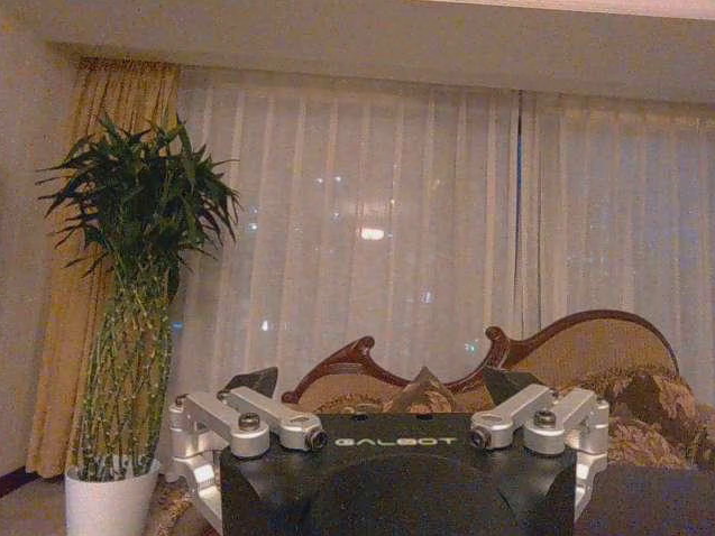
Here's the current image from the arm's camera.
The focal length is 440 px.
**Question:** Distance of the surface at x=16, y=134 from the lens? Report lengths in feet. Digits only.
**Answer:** 7.1

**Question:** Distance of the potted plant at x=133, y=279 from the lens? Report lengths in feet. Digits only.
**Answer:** 5.9

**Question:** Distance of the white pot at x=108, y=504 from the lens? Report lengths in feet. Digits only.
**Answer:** 5.3

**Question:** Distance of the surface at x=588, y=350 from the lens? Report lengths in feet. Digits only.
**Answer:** 6.2

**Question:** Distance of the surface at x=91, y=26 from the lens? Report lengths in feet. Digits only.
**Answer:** 7.1

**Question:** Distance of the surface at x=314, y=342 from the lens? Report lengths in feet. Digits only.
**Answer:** 8.4

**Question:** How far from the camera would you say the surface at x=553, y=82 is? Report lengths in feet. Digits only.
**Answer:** 7.9

